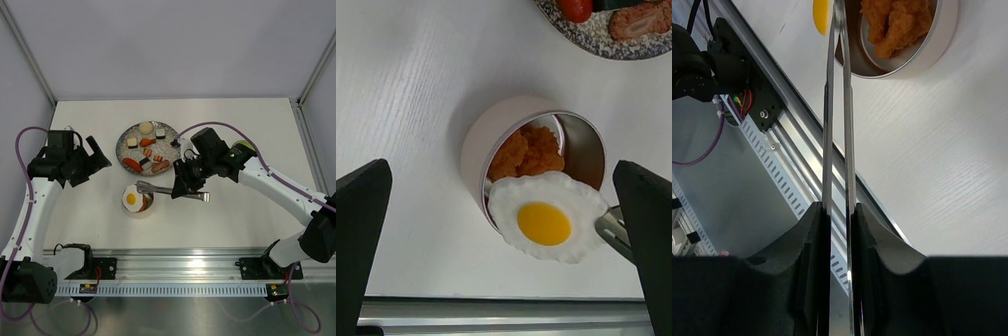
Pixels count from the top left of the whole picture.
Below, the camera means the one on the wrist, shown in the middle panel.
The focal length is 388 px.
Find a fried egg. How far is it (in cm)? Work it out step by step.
Location: (546, 221)
Opposite edges: (489, 208), (594, 221)
Size in the image = sqrt((594 - 489)**2 + (221 - 208)**2) = 106 px
Actual size ~ 7.5 cm
Distance from the camera = focal length * actual size / size in the image = 388 * 7.5 / 106 = 27.5 cm
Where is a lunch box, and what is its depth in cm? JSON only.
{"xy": [481, 139], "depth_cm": 30.8}
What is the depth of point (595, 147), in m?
0.327
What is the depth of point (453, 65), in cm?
31.6
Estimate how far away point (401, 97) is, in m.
0.306
